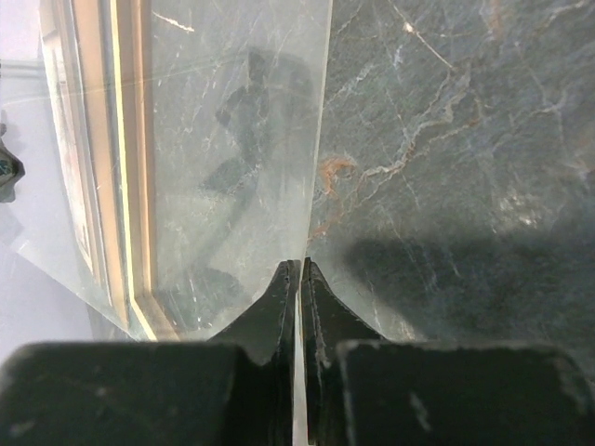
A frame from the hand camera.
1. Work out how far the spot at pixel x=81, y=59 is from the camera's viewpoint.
45.3 cm
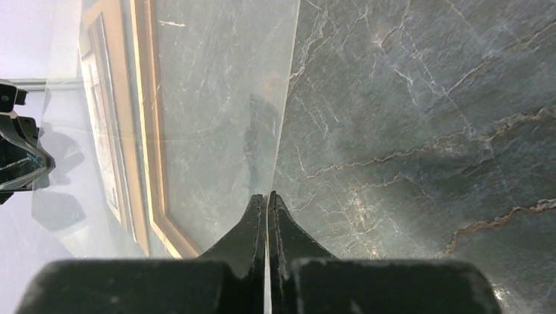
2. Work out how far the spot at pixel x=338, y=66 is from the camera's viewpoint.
15.8 cm
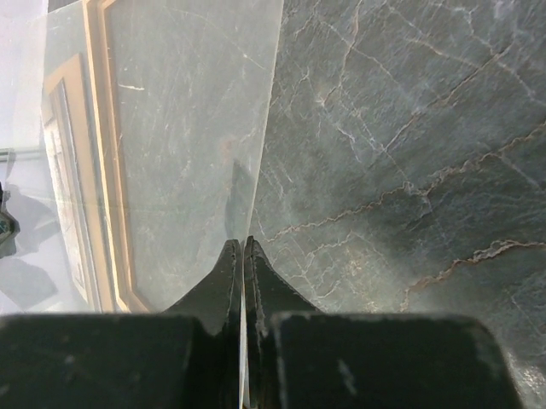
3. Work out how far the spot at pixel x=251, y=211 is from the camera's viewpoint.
21.3 cm
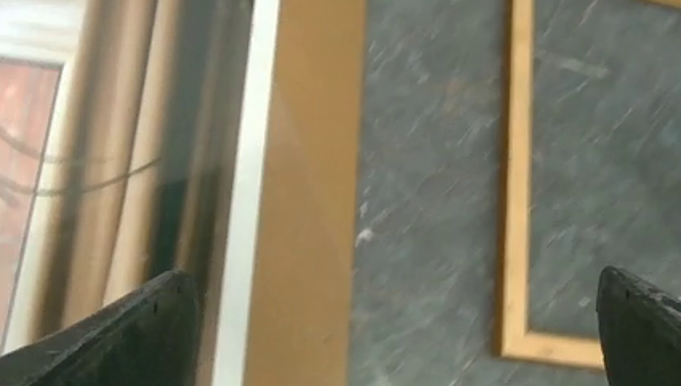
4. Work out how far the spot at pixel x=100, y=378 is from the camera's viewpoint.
10.4 cm
